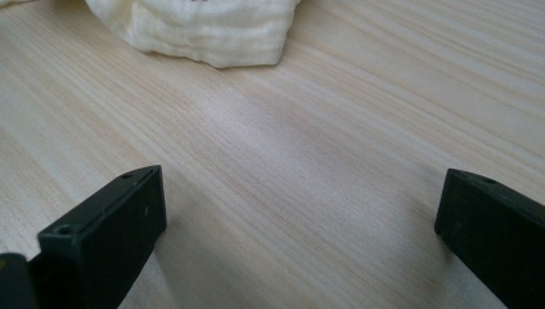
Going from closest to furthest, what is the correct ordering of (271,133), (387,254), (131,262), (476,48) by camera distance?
(131,262)
(387,254)
(271,133)
(476,48)

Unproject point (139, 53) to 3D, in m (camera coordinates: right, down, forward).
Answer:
(-0.063, -0.048, 0.133)

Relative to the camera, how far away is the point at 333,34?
0.140 meters

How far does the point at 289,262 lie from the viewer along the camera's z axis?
91 millimetres

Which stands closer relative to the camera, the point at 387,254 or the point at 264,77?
the point at 387,254

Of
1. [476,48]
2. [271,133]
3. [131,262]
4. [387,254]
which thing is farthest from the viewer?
[476,48]

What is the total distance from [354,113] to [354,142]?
0.014 metres

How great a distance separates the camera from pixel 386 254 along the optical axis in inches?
3.64

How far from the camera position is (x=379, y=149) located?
0.361 feet

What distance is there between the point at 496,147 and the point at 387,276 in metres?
0.071

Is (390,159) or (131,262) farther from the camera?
(390,159)

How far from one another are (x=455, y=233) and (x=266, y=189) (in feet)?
0.194

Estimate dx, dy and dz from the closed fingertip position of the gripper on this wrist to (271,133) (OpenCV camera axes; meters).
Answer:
(-0.009, -0.015, 0.001)

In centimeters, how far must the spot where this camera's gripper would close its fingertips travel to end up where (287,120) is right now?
2.1

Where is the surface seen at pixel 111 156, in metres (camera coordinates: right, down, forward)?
(-0.063, 0.001, 0.108)

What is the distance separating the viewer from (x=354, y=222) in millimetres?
97

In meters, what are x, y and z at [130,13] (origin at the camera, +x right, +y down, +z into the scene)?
(-0.066, -0.066, 0.130)

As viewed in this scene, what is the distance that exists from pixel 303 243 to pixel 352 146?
4.3cm

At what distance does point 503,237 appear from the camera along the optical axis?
61mm

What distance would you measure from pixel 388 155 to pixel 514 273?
56 mm

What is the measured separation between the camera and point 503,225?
6.1 centimetres

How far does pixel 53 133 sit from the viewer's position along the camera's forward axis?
11.3 centimetres

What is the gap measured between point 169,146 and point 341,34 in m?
0.099

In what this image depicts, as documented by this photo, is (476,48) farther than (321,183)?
Yes

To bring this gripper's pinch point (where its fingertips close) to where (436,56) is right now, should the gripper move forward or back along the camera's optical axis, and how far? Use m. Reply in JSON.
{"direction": "forward", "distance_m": 0.021}

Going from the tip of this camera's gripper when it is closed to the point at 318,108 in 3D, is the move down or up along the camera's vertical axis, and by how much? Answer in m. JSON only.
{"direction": "up", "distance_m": 0.026}

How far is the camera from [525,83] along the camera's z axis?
0.126m
